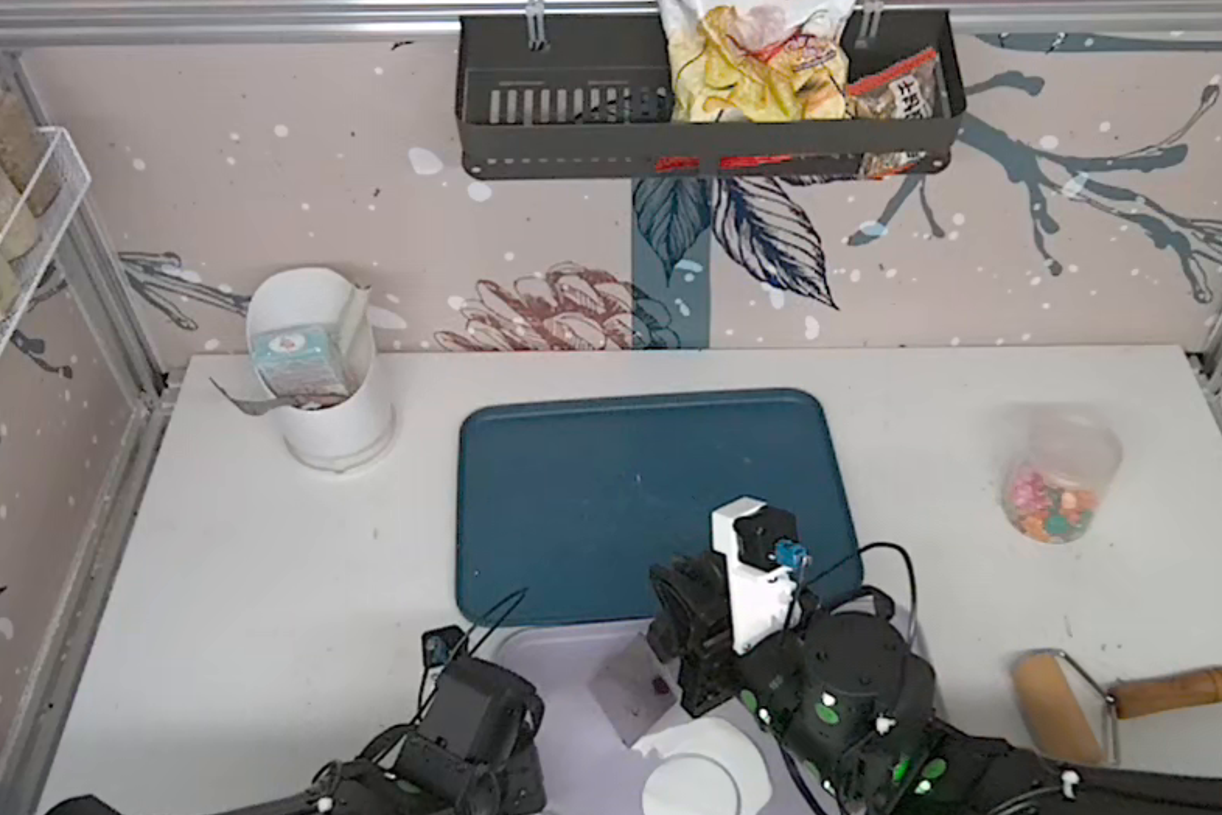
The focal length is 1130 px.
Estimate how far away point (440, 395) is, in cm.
119.5
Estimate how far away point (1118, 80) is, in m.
1.053
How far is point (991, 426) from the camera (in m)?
1.183
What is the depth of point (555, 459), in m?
1.148
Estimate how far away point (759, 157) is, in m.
0.914
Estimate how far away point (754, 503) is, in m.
0.700
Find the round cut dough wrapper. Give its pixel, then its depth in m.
(691, 801), 0.911 m
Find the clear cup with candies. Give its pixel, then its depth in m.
(1057, 468), 1.038 m
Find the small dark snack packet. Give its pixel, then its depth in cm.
(911, 87), 87.1 cm
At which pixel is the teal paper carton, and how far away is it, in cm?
(300, 361), 106.2 cm
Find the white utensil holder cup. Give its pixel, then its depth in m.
(349, 434), 1.121 m
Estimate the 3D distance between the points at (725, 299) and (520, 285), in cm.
22.2
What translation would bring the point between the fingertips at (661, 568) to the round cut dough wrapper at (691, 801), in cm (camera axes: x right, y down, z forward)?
2.7, 19.9, 11.2
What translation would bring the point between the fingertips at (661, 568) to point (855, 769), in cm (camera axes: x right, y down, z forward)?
10.8, 10.2, -14.7
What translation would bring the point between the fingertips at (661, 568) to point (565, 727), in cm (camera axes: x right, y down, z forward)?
-7.7, 14.9, 15.8
